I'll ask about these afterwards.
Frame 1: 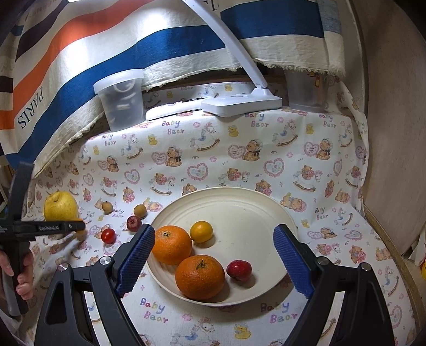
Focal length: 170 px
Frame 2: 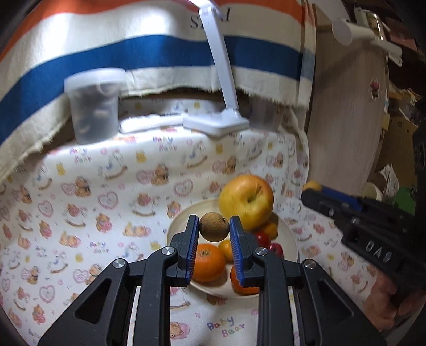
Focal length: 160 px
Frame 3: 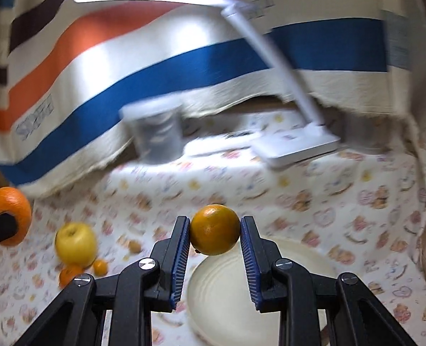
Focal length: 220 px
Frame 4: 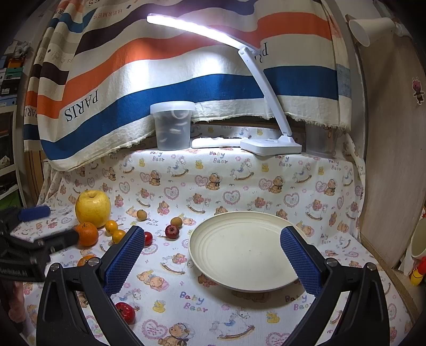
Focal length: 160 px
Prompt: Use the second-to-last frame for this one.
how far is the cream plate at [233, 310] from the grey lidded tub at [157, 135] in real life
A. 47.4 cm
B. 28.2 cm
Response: B

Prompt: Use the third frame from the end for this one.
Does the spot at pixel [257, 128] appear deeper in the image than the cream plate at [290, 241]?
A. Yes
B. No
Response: A

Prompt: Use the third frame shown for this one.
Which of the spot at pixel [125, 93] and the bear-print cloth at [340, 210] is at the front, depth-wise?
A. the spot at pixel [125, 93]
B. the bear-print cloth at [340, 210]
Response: B

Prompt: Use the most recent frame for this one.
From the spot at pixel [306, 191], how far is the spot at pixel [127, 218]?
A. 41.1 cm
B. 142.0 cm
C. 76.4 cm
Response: A

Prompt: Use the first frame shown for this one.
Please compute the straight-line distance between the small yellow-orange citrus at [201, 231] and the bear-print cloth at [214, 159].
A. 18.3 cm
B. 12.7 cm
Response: B

